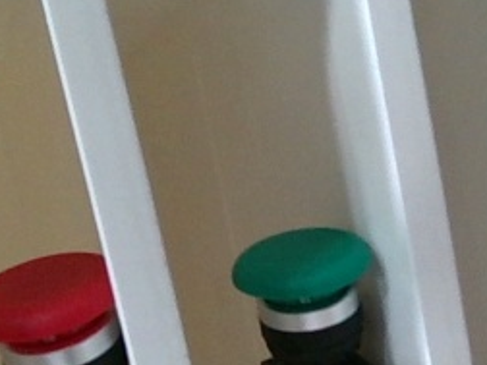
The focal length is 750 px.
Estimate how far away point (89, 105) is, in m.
0.151
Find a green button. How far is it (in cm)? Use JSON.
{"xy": [300, 269], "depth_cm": 20.1}
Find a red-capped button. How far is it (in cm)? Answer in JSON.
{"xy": [51, 300], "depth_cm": 17.0}
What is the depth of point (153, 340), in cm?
15.8
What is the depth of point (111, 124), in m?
0.152
